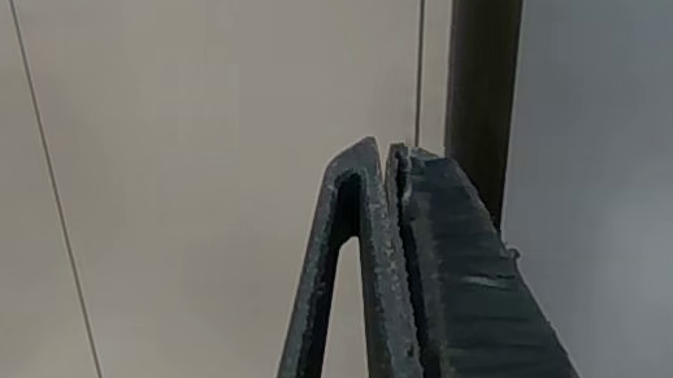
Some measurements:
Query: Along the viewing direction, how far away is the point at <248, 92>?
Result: Close to 593 millimeters.
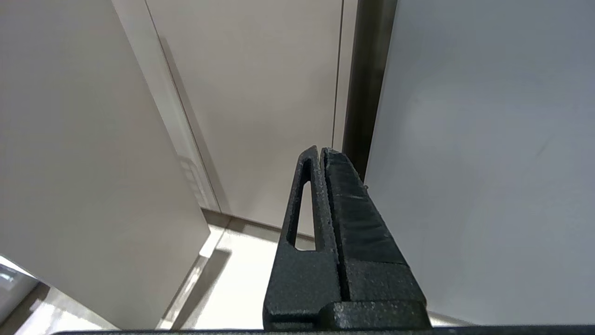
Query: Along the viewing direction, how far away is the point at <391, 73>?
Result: Close to 337 millimeters.
